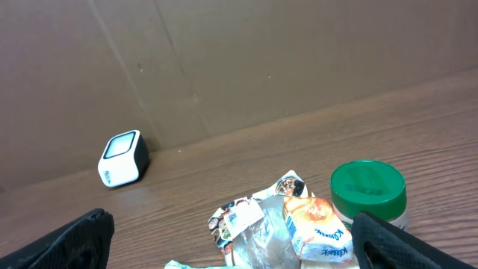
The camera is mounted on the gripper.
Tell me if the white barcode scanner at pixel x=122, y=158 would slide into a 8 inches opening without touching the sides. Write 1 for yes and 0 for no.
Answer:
1
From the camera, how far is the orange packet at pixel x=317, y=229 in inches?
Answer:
Around 9.1 inches.
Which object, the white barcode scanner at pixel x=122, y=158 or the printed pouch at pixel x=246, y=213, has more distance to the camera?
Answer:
The white barcode scanner.
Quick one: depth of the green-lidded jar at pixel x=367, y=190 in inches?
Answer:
Around 8.7 inches.
